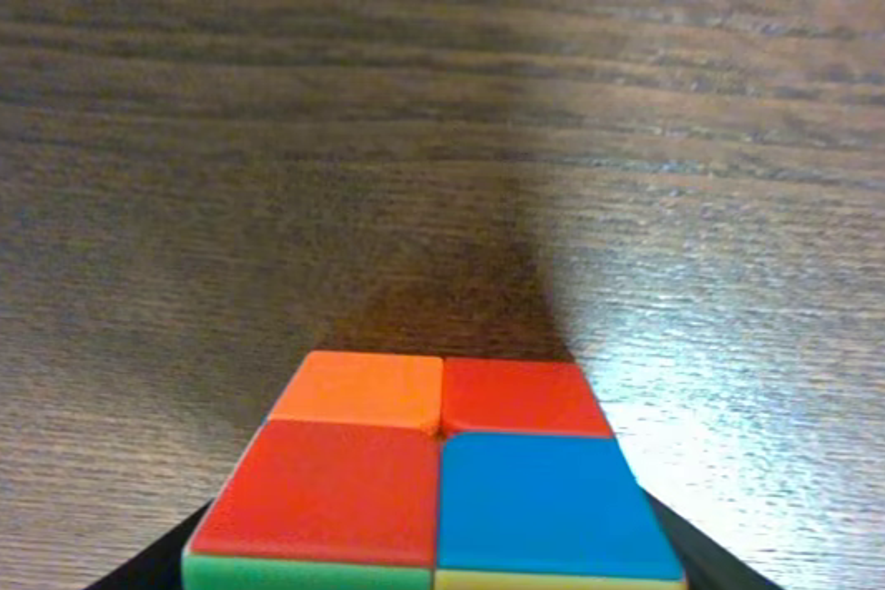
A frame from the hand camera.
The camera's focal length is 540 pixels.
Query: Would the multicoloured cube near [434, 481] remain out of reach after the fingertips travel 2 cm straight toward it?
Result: yes
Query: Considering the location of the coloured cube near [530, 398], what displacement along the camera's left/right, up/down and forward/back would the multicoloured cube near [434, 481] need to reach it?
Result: right 1.5 cm, up 0.6 cm and forward 1.9 cm
